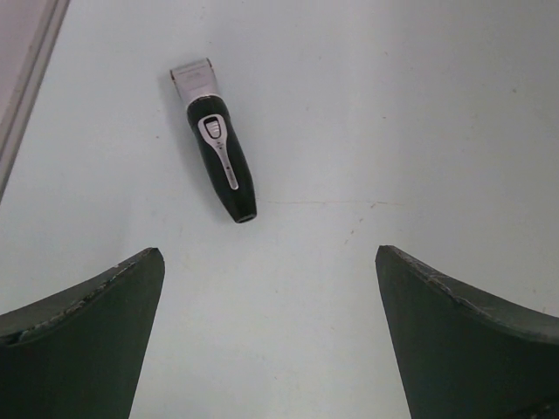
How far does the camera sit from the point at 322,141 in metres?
0.388

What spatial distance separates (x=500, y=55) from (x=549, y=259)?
23.5 centimetres

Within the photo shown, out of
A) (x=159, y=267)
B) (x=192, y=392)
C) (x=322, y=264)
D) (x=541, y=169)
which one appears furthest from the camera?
(x=541, y=169)

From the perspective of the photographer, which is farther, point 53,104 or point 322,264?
point 53,104

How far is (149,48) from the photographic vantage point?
0.427 meters

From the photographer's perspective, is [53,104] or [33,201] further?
[53,104]

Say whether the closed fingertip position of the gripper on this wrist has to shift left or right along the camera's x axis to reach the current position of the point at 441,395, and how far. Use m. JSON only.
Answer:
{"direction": "right", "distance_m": 0.045}

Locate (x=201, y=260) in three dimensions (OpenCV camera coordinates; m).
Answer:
(-0.072, 0.047, 0.346)

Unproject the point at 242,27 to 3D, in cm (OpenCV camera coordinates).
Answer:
(-4.4, -21.3, 43.7)

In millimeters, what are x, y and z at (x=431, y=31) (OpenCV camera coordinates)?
(176, -207, 438)

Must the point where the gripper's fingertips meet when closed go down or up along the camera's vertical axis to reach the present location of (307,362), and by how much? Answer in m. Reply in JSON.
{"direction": "down", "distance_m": 0.111}

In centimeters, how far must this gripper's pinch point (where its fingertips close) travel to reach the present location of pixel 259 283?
19.7

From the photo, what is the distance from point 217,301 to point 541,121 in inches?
15.06

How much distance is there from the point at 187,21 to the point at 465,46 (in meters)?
0.325

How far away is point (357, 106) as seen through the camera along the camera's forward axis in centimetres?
40.3

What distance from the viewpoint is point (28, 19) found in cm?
47.1

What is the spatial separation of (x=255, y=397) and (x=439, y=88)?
0.363 meters

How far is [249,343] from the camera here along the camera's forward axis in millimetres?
323

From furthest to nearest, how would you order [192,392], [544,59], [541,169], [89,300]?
1. [544,59]
2. [541,169]
3. [192,392]
4. [89,300]

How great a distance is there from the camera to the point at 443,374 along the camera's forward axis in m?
0.093

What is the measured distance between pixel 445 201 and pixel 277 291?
0.187m

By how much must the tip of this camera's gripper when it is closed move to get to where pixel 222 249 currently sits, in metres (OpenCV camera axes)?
(-0.049, 0.018, 0.201)

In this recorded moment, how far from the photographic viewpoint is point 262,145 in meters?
0.386

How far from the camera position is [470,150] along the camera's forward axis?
38.7 centimetres

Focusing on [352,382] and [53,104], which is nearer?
[352,382]

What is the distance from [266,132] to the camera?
39.1cm

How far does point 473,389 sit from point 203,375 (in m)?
0.277
